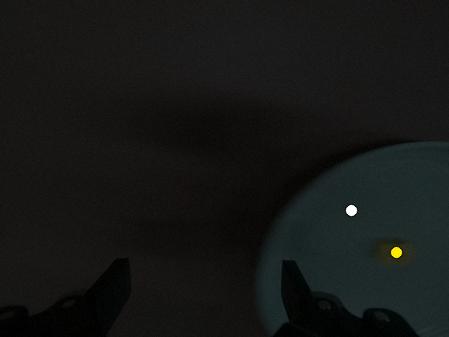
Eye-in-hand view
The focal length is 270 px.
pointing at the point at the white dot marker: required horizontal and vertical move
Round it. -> Right by 4 inches / up by 1 inch
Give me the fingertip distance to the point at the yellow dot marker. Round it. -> 5 inches
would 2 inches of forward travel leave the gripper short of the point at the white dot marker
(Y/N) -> N
